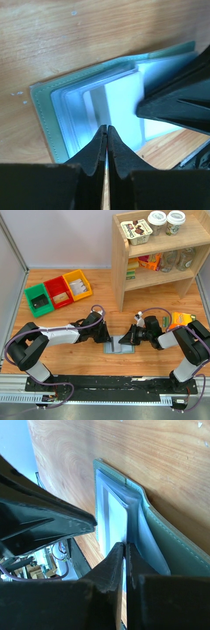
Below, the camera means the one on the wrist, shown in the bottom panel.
> The green leaf at column 174, row 544 sits on which side of the fingers, left or right? Answer in a sentence.
That's right.
